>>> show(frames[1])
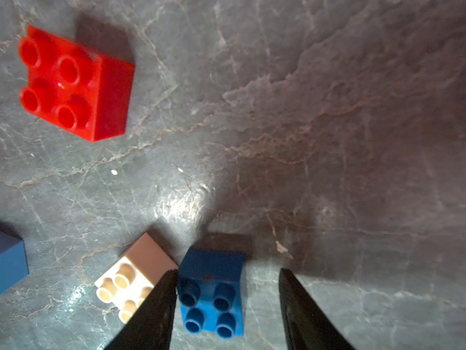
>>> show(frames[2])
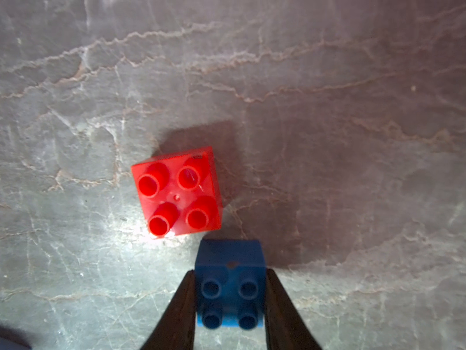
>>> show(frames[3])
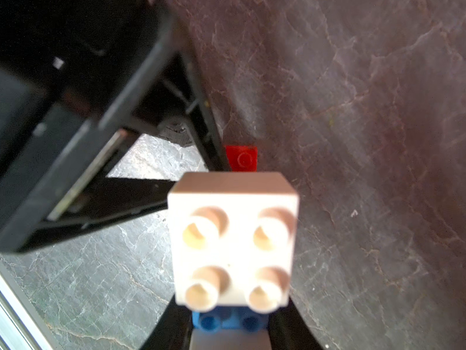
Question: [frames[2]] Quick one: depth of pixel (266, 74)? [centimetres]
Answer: Around 8.8 centimetres

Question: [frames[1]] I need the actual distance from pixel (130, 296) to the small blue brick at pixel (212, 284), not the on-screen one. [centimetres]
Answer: Around 4.8 centimetres

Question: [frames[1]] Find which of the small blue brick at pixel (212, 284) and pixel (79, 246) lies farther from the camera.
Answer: Pixel (79, 246)

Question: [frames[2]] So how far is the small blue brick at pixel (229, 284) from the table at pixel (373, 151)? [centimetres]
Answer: Around 8.9 centimetres

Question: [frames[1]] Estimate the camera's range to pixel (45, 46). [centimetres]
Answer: Around 6.8 centimetres

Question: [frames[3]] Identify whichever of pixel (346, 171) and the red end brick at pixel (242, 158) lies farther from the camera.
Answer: Pixel (346, 171)

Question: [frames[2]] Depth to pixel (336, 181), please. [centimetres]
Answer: Around 9.9 centimetres

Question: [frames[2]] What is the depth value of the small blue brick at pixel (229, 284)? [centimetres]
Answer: Around 9.0 centimetres

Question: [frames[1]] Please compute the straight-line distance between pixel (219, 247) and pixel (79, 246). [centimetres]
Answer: Around 9.6 centimetres

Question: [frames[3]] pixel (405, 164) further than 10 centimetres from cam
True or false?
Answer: True

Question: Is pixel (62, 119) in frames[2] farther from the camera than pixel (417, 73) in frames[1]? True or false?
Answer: True

